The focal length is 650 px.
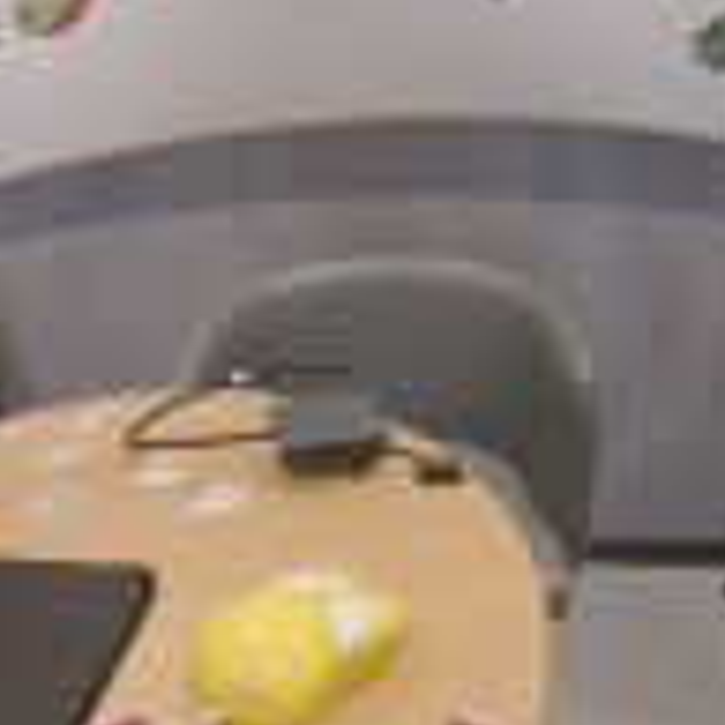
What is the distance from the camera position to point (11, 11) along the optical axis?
1218 millimetres

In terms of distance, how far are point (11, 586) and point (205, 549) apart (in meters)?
0.114

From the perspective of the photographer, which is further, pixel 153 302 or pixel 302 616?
pixel 153 302

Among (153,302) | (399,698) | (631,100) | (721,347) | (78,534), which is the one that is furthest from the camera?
(153,302)

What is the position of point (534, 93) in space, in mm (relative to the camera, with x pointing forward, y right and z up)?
(1191, 345, 546)

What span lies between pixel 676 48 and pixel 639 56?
9.1 cm

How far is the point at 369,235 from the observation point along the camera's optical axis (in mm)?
1380

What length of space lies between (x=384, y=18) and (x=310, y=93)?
22.2cm

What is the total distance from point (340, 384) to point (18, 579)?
0.856m

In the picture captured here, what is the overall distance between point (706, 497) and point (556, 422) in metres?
0.793

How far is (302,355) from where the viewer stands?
116.3 cm

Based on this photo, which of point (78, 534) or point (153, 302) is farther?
point (153, 302)

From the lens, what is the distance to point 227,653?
23.0cm

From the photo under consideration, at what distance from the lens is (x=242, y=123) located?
129.3 centimetres

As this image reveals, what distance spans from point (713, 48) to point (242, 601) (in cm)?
137.4

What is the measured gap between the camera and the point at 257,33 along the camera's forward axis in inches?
47.73

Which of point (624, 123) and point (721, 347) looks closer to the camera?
point (624, 123)

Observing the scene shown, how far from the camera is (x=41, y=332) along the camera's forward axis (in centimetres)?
156.8

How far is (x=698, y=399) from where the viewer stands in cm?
139.5

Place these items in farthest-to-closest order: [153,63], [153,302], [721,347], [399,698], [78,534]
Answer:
[153,302], [721,347], [153,63], [78,534], [399,698]

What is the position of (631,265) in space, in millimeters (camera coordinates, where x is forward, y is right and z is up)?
(1315, 575, 229)

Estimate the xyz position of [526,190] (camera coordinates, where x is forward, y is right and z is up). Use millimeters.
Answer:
(1296, 340, 365)

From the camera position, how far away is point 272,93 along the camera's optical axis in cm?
126.1
